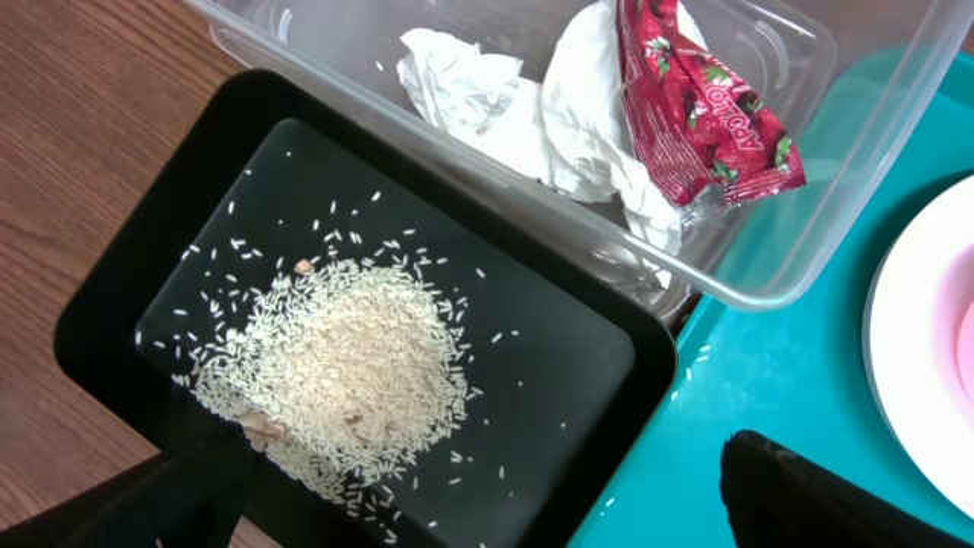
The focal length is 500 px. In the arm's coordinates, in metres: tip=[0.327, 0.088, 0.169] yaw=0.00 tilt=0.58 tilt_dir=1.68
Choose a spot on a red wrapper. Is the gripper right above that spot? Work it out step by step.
Red wrapper: at (711, 139)
Going straight down, the gripper lands at: (509, 377)
Offset right in the image ≈ 0.087 m
Offset up in the image ≈ 0.106 m
Image right, in the arm's axes = (cos(yaw), sin(yaw)) = (cos(0.00), sin(0.00)) = (1.000, 0.000)
Image up, in the arm's axes = (-sin(yaw), cos(yaw)) = (0.000, 1.000)
Move = offset right × image right + offset up × image up = 0.087 × (1.000, 0.000) + 0.106 × (0.000, 1.000) = (0.087, 0.106) m
Target = tip + move = (0.327, 0.088) + (0.087, 0.106) = (0.414, 0.194) m
Length of the move = √(0.087² + 0.106²) = 0.137 m
Lined up (within 0.02 m)? 0.137 ≥ 0.02, so no
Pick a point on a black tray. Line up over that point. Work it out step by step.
Black tray: at (569, 309)
Going straight down, the gripper lands at: (509, 377)
Offset right in the image ≈ 0.032 m
Offset up in the image ≈ 0.036 m
Image right, in the arm's axes = (cos(yaw), sin(yaw)) = (cos(0.00), sin(0.00)) = (1.000, 0.000)
Image up, in the arm's axes = (-sin(yaw), cos(yaw)) = (0.000, 1.000)
Move = offset right × image right + offset up × image up = 0.032 × (1.000, 0.000) + 0.036 × (0.000, 1.000) = (0.032, 0.036) m
Target = tip + move = (0.327, 0.088) + (0.032, 0.036) = (0.359, 0.124) m
Length of the move = √(0.032² + 0.036²) = 0.048 m
Lined up to begin with (within 0.02 m)? 0.048 ≥ 0.02, so no
